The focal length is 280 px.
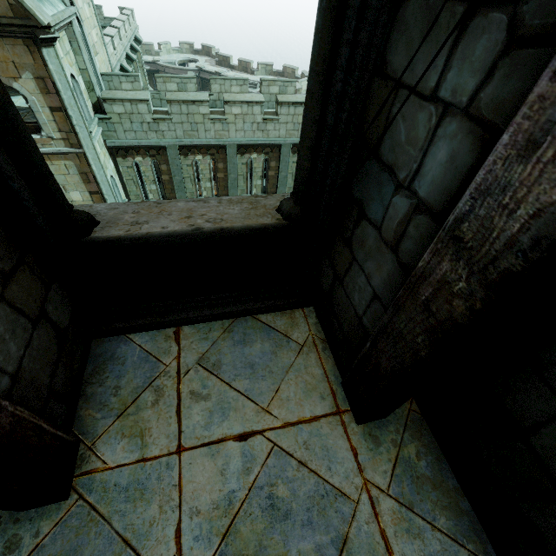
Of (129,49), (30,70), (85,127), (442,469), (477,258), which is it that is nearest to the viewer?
(477,258)

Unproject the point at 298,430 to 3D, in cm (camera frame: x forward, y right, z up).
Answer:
(208, 15, -114)

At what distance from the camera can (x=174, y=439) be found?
198cm

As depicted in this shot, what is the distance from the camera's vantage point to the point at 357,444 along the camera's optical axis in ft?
6.74

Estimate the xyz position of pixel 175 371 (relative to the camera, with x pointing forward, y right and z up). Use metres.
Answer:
(2.30, -0.85, -0.77)

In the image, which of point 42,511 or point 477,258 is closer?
point 477,258

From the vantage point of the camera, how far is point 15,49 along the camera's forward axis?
941 cm

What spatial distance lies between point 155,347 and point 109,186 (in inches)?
559

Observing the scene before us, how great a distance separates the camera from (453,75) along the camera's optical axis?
3.36 feet

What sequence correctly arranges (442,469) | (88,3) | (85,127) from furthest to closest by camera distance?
(88,3) > (85,127) > (442,469)

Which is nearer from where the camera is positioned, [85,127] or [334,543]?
[334,543]

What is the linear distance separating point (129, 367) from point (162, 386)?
334mm

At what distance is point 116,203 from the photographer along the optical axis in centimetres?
239

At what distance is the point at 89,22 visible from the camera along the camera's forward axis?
1423 centimetres

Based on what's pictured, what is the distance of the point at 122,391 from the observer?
7.09 feet

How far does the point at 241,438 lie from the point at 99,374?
49.3 inches

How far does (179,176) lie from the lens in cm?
1625

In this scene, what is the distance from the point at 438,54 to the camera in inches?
42.1

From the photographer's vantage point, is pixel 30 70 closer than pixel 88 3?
Yes

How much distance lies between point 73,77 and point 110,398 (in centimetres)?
1498

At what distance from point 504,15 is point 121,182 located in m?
18.8

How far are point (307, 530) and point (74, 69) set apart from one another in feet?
54.8

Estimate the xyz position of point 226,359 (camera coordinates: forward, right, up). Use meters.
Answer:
(2.41, -0.45, -0.70)
